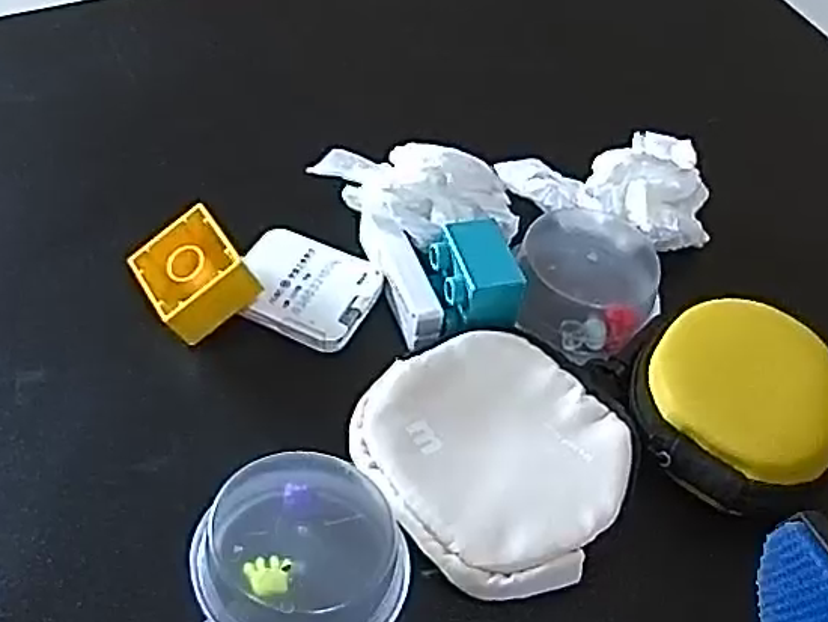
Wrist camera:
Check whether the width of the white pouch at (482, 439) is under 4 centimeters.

No.

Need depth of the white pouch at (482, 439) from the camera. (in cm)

26.9

